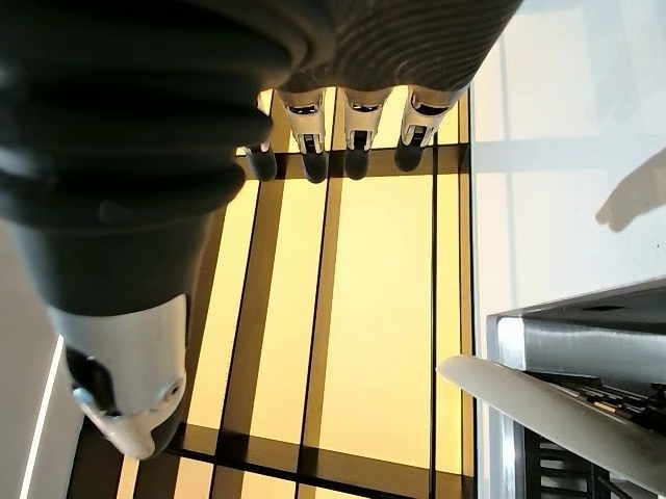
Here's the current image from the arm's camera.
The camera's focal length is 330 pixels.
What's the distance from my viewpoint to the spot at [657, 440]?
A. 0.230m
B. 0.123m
B.

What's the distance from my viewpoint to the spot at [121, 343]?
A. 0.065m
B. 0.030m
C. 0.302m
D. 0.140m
A.

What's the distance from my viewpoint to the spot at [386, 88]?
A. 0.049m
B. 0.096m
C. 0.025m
B.

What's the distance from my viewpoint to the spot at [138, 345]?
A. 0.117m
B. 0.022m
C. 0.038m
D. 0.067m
D.

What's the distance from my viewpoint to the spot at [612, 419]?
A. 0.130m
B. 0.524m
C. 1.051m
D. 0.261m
A.

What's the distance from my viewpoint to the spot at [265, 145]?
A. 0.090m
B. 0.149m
B.

